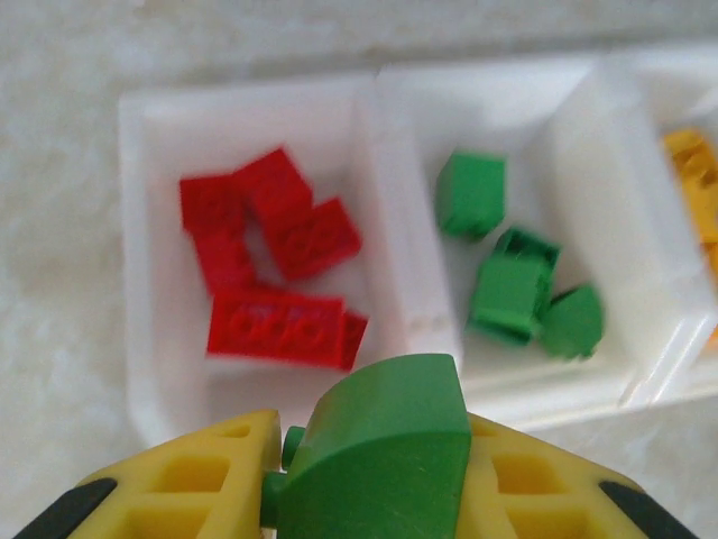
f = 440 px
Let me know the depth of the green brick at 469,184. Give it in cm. 24.9 centimeters
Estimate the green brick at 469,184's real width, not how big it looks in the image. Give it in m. 0.039 meters
